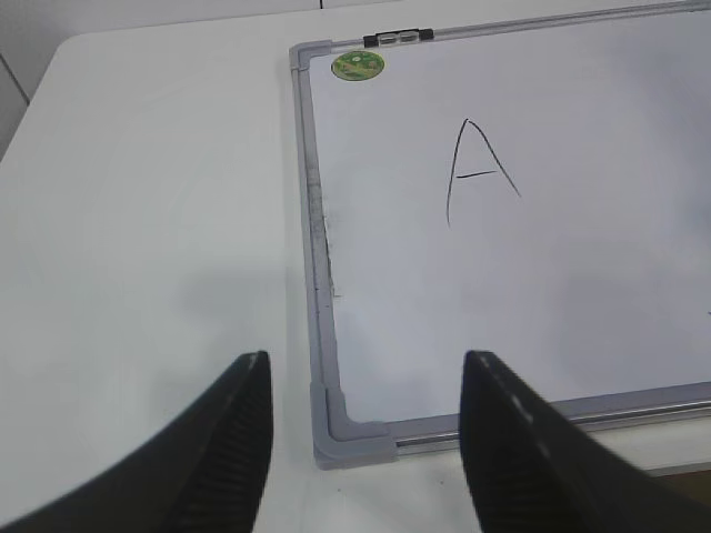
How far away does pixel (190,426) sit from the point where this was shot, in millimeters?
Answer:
85
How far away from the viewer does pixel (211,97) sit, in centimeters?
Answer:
57.4
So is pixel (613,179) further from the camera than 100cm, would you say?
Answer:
no
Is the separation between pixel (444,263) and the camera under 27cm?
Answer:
no
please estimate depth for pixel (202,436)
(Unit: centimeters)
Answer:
8.2
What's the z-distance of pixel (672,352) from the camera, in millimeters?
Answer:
341
